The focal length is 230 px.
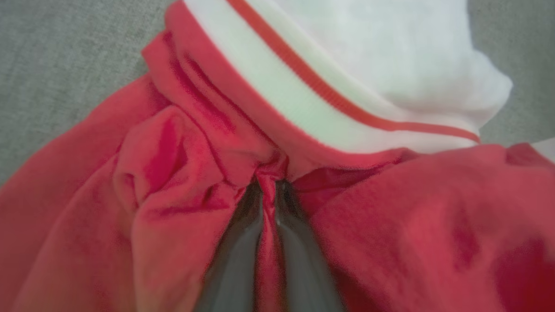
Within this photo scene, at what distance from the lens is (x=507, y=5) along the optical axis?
13.7cm

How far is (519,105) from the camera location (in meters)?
0.13

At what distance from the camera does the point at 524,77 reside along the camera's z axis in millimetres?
136

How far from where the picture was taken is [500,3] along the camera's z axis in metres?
0.14
